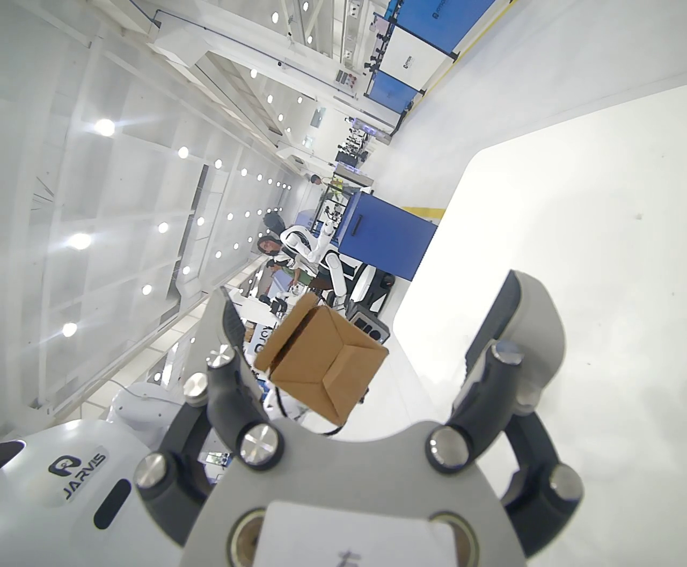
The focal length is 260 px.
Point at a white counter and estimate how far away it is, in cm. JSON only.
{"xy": [563, 213], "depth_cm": 40.3}
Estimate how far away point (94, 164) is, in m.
3.209
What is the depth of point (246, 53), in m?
4.229
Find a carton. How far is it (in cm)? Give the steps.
Position in the image: (327, 364)
Edge pixels: (294, 398), (349, 322)
Size in pixels = sqrt((349 - 294)^2 + (398 - 322)^2) = 94 px
Actual size: about 8.5 cm
Depth = focal length * actual size / size in pixels = 260 * 8.5 / 94 = 23.5 cm
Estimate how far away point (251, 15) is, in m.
4.319
